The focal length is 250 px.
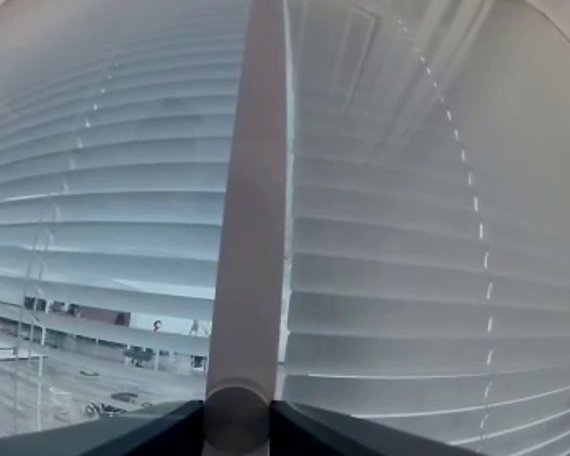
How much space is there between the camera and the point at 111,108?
196 millimetres

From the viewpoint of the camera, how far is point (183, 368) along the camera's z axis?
5.03 inches

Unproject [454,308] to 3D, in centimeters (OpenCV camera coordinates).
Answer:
(11.7, 4.8, 15.1)

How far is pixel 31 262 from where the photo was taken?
0.14m

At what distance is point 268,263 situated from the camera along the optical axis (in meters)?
0.11

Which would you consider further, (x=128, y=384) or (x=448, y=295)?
(x=448, y=295)

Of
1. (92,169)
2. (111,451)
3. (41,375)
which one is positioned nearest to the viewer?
(111,451)

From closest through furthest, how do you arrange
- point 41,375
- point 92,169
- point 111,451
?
point 111,451, point 41,375, point 92,169

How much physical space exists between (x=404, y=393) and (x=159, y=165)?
0.763 ft

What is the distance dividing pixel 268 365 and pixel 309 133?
160mm

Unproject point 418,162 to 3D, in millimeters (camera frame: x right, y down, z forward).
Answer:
(104, -53, 189)

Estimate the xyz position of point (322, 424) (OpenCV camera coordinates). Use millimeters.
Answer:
(16, 64, 67)

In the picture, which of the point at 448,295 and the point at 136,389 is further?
the point at 448,295

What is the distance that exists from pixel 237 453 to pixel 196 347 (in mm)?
70

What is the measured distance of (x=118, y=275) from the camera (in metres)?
0.14

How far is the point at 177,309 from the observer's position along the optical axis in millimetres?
139

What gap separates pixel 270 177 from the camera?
0.406 ft

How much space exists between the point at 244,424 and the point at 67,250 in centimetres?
17.6

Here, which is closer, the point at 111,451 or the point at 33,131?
the point at 111,451

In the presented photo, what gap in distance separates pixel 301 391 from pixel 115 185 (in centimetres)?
19.8

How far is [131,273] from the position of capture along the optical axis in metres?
0.14

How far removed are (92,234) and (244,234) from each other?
128 millimetres

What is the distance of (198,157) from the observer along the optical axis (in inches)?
7.06
